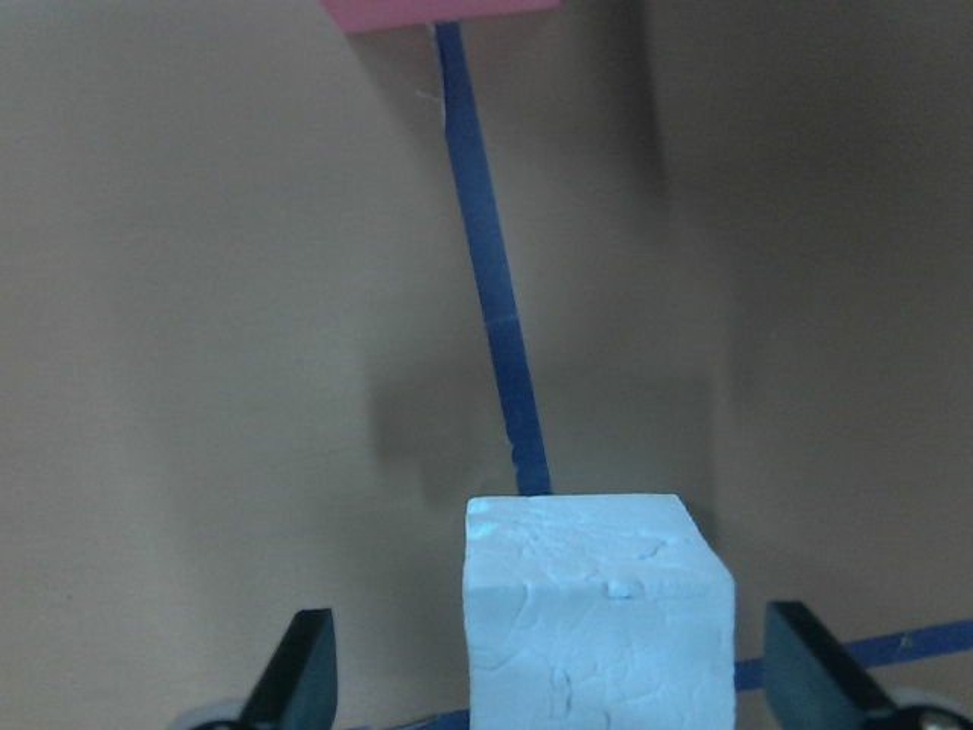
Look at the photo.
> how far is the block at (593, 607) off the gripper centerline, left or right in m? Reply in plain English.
Something like 0.010 m to the right.
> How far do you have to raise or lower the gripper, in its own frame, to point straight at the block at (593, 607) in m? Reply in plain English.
Nudge it 0.008 m up.
